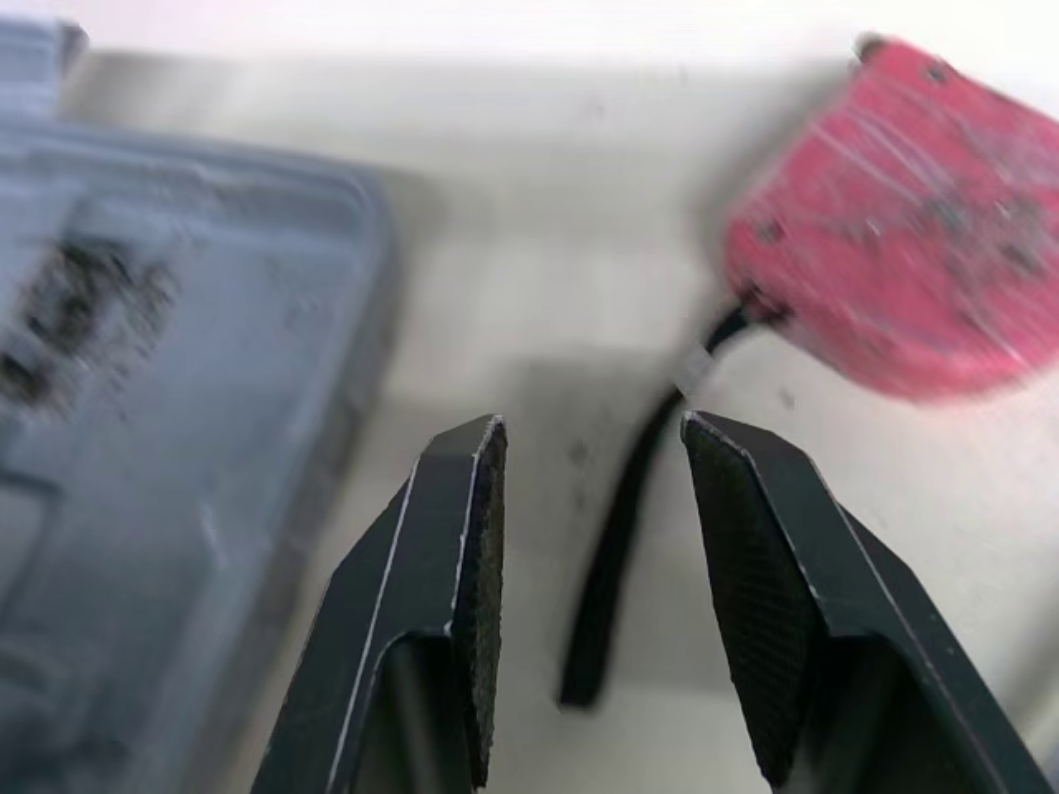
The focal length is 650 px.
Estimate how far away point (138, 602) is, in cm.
10.7
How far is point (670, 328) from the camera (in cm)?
12.1
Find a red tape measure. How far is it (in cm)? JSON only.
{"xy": [902, 232], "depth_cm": 10.7}
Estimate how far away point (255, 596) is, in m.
0.094
